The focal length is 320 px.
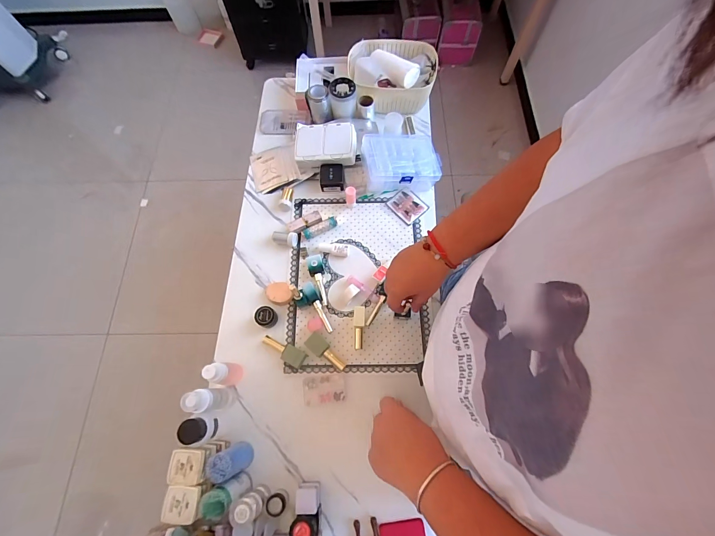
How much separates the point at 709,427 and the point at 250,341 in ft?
1.991

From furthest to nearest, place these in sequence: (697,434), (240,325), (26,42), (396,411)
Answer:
(26,42) > (240,325) > (396,411) > (697,434)

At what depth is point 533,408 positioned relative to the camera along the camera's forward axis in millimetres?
226

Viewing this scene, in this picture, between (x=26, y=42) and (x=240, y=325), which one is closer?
(x=240, y=325)

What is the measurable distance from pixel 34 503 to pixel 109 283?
3.718 feet

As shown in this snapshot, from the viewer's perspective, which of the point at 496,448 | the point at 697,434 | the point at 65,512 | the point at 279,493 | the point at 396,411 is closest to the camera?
the point at 697,434

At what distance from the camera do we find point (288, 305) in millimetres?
662

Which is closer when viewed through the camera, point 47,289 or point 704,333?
point 704,333

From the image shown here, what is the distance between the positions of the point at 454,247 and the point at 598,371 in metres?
0.281

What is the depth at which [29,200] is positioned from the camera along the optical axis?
1848mm

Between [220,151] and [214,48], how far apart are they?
2.489 ft

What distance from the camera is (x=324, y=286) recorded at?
679 millimetres

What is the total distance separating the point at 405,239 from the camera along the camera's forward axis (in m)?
0.709

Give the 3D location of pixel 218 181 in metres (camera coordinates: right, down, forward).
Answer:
(-0.741, -0.461, 1.719)

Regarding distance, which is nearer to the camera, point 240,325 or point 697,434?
point 697,434

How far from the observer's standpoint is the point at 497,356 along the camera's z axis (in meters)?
0.297

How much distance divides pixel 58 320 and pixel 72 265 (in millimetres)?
349

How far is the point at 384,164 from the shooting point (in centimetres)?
68.4

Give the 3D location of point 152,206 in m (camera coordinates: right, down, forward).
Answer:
(-1.057, -0.316, 1.666)

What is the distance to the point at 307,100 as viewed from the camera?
0.767 meters

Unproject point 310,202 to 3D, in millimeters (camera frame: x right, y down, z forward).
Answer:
(-109, -152, 748)

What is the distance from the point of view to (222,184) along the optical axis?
1.726 metres

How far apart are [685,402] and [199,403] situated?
21.03 inches
